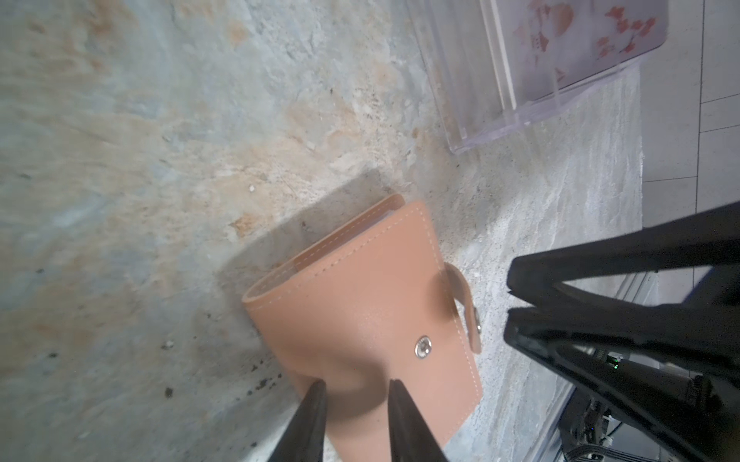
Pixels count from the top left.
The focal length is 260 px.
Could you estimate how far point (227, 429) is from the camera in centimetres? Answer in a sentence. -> Point (227, 429) is at a depth of 8.6 cm.
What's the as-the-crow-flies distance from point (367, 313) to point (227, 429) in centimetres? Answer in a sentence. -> The real-world distance between point (367, 313) and point (227, 429) is approximately 5.9 cm.
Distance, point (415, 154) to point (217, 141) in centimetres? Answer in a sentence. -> As the crow flies, point (415, 154) to point (217, 141) is 8.6 cm.
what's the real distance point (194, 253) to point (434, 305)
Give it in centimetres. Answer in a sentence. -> The estimated distance from point (434, 305) to point (194, 253) is 9.5 cm.
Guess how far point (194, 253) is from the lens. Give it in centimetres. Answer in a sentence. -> From where the picture was taken, point (194, 253) is about 7.9 cm away.
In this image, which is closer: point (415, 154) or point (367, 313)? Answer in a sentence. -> Of point (415, 154) and point (367, 313), the lower depth value goes to point (367, 313).
